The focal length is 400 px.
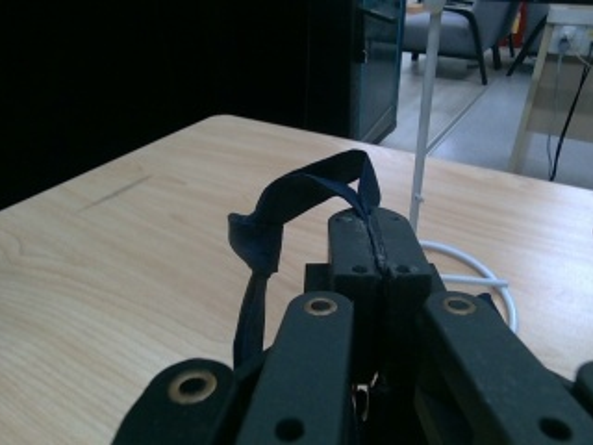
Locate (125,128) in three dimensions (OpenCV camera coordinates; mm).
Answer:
(-512, -282, 1260)

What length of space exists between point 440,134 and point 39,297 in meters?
2.11

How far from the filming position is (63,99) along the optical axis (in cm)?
108.4

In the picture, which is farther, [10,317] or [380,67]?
[380,67]

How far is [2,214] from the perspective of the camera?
42.5 centimetres

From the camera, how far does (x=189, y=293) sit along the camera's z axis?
0.31 metres

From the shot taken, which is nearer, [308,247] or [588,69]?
[308,247]

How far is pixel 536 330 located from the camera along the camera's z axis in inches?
10.16

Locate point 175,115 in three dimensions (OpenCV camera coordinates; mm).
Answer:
(-406, -361, 1402)

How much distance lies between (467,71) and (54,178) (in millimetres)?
3062

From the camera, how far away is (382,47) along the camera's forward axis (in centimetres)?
164.6

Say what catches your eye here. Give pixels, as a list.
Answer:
- dark strap [312,197]

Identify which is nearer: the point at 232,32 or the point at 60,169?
the point at 60,169

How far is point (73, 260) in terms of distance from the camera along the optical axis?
356mm

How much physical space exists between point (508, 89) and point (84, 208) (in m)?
2.99

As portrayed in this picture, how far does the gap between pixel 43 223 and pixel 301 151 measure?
0.935ft

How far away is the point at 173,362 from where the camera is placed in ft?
0.86

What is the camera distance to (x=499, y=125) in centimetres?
218.1
